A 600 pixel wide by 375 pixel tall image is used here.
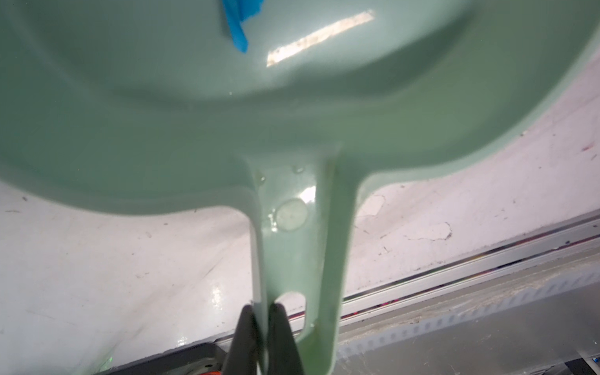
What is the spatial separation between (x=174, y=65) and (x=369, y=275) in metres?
0.162

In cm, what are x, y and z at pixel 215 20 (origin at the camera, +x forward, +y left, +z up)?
(6.6, 2.3, 4.1)

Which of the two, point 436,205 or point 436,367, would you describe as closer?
point 436,205

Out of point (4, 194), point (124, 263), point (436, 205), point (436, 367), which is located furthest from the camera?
point (436, 367)

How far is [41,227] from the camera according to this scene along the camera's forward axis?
0.095 meters

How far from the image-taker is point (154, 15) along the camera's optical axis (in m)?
0.061

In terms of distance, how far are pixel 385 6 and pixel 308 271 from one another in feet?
0.251

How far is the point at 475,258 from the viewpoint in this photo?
213 mm

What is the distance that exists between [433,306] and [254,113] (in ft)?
0.765

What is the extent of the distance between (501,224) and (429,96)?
0.127 m

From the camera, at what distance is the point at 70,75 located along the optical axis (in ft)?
0.201

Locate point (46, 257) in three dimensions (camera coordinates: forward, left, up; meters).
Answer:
(0.105, 0.113, -0.029)

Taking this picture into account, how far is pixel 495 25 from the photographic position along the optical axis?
0.079 m

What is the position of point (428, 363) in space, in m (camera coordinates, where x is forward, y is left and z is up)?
(0.371, -0.158, -0.205)

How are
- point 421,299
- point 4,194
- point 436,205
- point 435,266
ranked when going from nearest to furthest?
point 4,194
point 436,205
point 435,266
point 421,299

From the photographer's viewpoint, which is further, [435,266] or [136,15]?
[435,266]

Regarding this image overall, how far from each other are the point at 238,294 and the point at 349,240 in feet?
0.368

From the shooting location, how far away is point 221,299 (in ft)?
0.530

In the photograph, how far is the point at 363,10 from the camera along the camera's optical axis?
2.90 inches

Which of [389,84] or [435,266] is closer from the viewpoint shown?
[389,84]

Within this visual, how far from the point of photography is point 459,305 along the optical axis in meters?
0.254

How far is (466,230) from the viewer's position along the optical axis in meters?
0.172

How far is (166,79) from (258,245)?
52 mm
